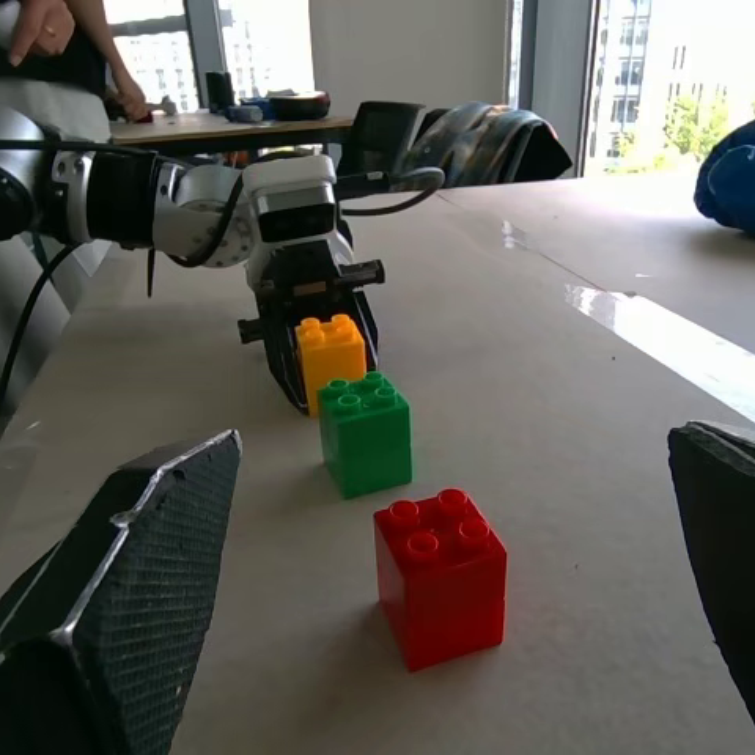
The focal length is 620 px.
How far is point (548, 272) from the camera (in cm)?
50.0
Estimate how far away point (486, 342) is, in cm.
38.3
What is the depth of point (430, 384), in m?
0.338
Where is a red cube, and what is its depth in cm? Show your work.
Location: (442, 574)
Endpoints: (418, 501), (466, 654)
Apparent span = √((466 - 418)² + (654 - 501)²) = 160 px
True span ≈ 4.7 cm
Distance = focal length × true span / apparent span = 620 × 4.7 / 160 = 18.2 cm
